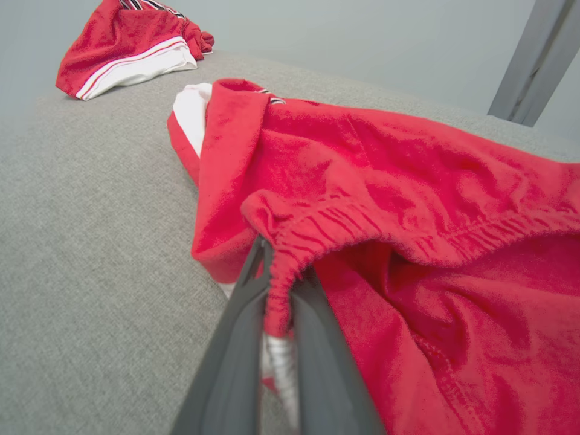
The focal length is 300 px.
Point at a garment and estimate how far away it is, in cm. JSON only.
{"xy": [139, 41], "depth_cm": 39.1}
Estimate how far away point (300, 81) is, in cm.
34.1
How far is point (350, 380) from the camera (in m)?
0.056
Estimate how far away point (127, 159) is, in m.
0.247
